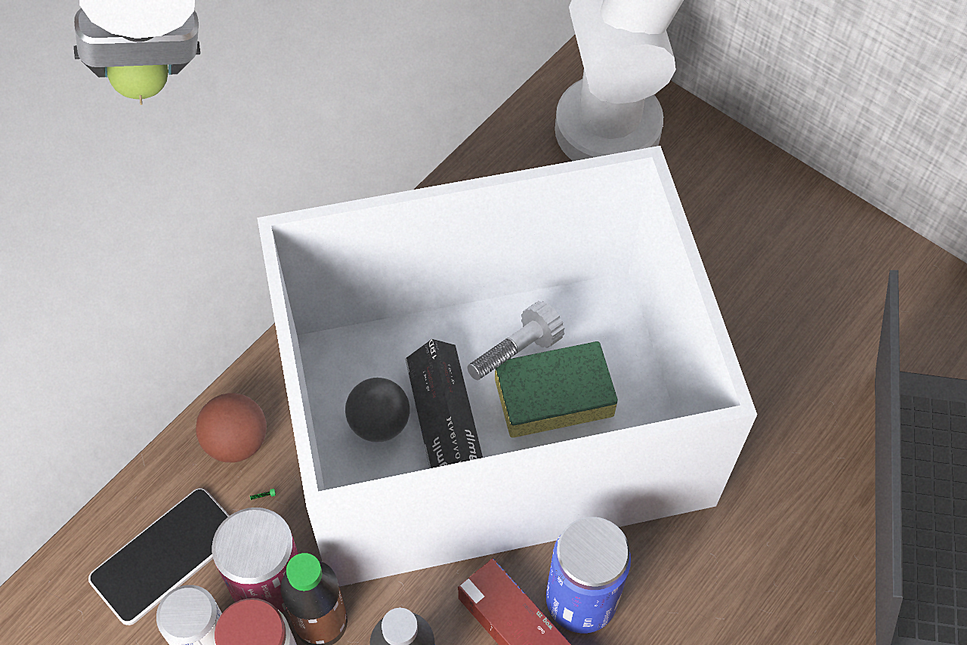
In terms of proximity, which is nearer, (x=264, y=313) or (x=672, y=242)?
(x=672, y=242)

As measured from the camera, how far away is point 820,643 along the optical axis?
1.283m

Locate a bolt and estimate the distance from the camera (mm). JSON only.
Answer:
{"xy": [533, 329], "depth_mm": 1392}

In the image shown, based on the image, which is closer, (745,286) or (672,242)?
(672,242)

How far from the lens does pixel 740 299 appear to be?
147.2cm

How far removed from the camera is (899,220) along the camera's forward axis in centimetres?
152.4

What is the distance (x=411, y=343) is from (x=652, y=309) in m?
0.263

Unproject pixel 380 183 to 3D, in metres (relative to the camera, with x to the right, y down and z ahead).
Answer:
(-0.181, -0.243, 2.310)

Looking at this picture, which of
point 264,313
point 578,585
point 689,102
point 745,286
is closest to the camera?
point 578,585

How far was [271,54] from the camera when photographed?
8.040 feet

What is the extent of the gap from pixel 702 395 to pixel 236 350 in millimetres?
1064

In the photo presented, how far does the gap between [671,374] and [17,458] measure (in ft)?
3.771

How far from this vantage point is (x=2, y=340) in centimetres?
215.0

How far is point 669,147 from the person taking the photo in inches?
61.95

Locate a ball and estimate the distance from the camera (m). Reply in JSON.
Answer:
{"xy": [231, 427], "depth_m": 1.315}

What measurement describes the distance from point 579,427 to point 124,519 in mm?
477

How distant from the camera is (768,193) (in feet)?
5.060

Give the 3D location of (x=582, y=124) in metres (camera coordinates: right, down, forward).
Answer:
(0.116, -0.232, 1.545)

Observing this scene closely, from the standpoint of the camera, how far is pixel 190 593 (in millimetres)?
1163
